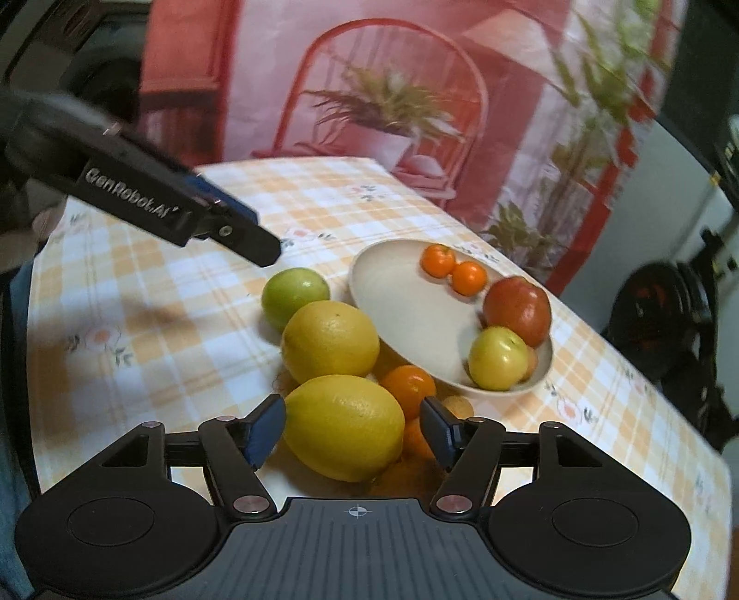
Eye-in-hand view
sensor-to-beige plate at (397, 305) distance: 30.1 centimeters
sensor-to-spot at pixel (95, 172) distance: 7.8 centimeters
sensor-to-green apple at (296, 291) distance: 22.8 centimeters
